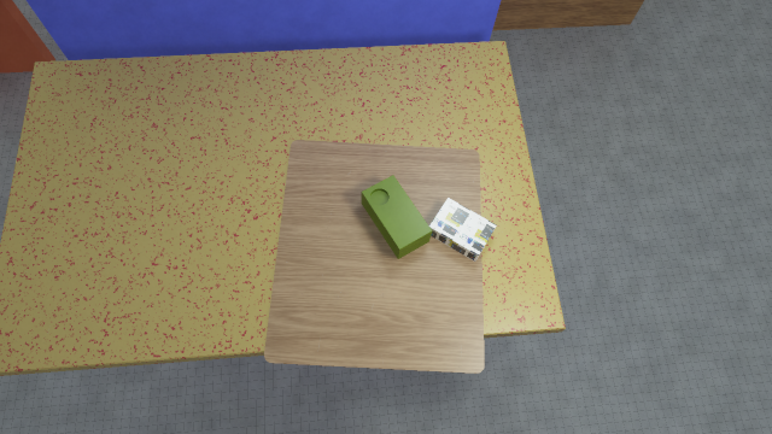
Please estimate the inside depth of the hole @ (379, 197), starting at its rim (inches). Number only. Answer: 0.3
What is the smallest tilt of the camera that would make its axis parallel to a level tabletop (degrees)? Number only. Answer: 66
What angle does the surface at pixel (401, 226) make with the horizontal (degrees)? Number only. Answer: 0
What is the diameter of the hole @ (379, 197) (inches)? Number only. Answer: 1.3
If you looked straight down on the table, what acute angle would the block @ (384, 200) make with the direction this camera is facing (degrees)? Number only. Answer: 36
